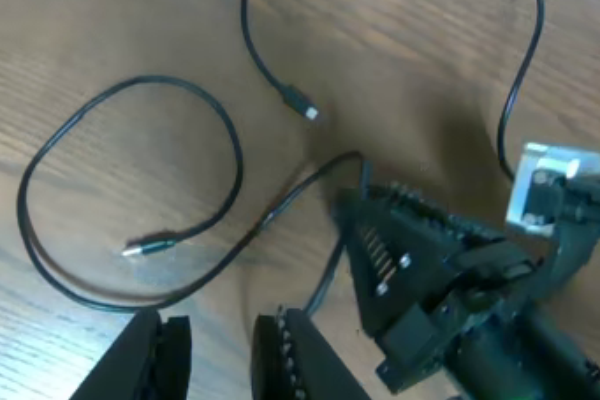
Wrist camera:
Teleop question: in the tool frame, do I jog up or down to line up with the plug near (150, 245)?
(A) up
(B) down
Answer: (B) down
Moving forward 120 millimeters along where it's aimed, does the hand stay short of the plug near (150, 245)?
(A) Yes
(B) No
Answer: (A) Yes
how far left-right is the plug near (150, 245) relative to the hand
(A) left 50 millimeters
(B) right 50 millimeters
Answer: (A) left 50 millimeters
